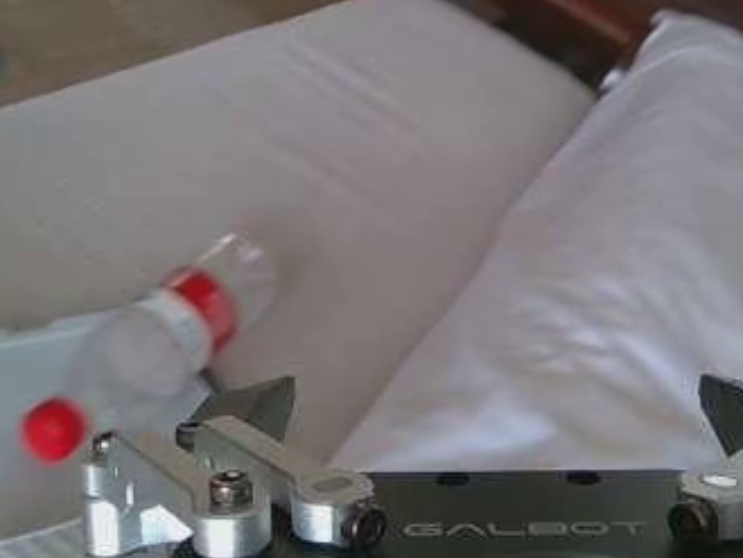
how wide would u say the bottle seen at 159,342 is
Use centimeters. Approximately 6.4 centimeters.
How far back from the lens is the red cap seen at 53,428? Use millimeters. Estimated at 475 millimeters.
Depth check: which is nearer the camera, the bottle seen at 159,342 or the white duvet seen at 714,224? The bottle is the nearer one.
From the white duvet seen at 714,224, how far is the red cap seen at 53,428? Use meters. Close to 0.570 meters.
